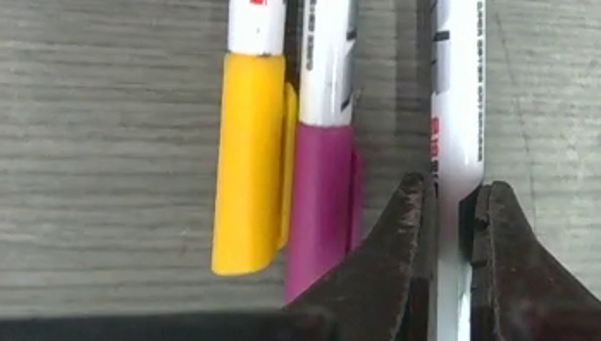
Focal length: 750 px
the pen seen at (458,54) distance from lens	5 inches
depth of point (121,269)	6 inches
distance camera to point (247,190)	6 inches
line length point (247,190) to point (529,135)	2 inches
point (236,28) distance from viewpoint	5 inches
